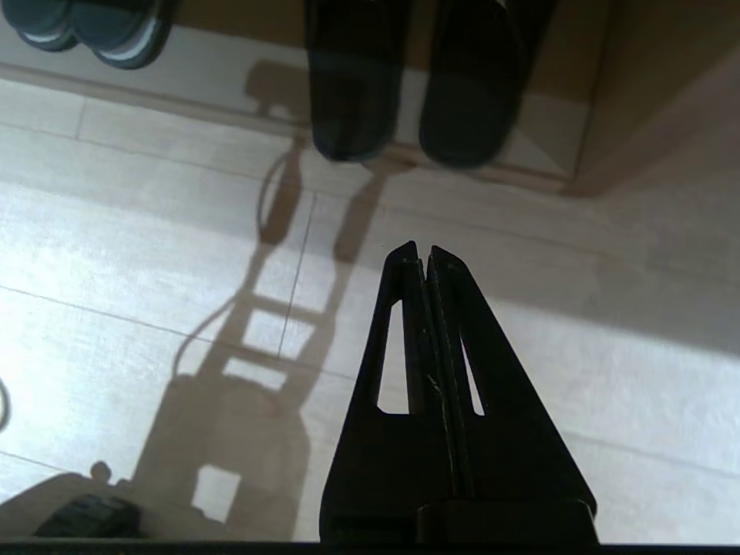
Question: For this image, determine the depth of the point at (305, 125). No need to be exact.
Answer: The depth of the point at (305, 125) is 50 cm.

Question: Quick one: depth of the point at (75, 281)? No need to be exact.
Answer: The scene depth at the point at (75, 281) is 61 cm.

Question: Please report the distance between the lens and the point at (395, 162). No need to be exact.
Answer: The point at (395, 162) appears at a camera distance of 56 cm.

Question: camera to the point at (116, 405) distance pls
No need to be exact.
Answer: Looking through the camera, the point at (116, 405) is about 60 cm away.

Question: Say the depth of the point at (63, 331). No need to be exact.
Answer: The point at (63, 331) sits 61 cm from the camera.

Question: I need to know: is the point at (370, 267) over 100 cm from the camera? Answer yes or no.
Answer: no

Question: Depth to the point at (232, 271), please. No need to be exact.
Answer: The point at (232, 271) is at a depth of 58 cm.

